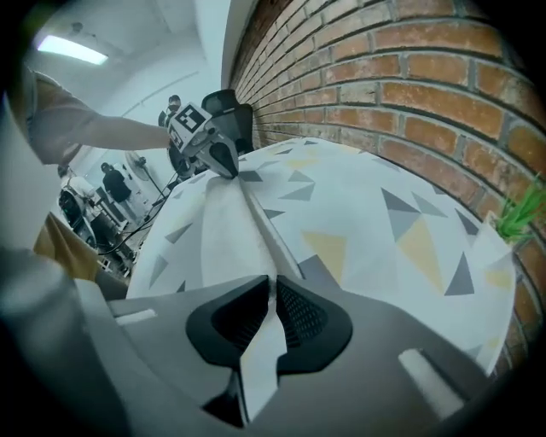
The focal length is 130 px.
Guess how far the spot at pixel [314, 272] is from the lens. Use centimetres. 12.2 cm
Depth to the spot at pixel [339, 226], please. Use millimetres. 156 mm
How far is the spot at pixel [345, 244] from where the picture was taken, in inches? 5.3 in
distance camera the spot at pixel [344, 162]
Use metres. 0.274 m
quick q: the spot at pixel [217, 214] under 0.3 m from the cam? Yes
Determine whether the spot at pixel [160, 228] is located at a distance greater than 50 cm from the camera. No
